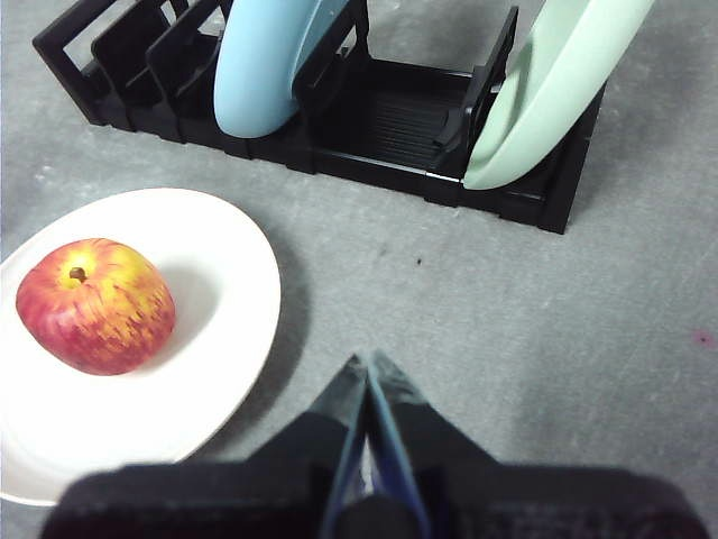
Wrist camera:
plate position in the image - 224,258
